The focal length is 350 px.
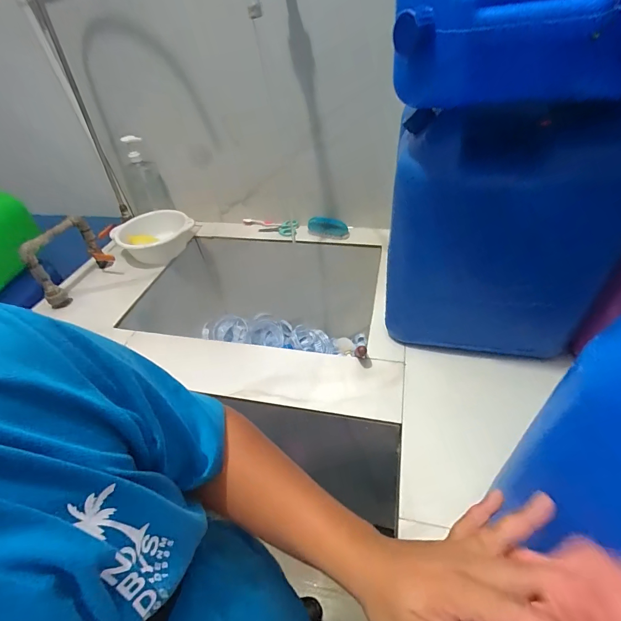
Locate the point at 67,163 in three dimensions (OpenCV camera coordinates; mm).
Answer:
(-717, -435, 1034)

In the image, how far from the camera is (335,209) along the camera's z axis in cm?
105.3

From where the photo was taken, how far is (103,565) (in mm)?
187

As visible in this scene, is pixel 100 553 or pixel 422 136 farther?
pixel 422 136

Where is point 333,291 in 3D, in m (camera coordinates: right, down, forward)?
(0.077, -0.062, 1.179)

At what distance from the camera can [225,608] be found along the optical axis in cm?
30.9

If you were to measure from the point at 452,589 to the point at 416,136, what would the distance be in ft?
1.616

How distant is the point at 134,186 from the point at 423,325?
0.937m

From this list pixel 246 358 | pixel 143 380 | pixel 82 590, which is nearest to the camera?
pixel 82 590

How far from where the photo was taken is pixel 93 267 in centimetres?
100.8

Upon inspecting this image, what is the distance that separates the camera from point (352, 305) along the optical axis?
3.954 ft

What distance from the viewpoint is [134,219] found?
1047 millimetres

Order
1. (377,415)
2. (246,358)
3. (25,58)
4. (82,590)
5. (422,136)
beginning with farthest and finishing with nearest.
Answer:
(25,58), (246,358), (377,415), (422,136), (82,590)

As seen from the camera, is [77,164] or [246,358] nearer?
[246,358]

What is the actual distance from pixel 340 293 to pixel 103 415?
990 mm

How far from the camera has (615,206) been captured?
1.435 ft

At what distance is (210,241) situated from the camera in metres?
1.108

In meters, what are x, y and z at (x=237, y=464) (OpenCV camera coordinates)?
(-0.070, 0.149, 0.340)

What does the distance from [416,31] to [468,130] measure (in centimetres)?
13.7

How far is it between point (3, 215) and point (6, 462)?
1.054 m

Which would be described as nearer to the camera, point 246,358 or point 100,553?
point 100,553

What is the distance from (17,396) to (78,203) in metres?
1.161

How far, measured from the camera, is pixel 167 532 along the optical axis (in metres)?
0.246
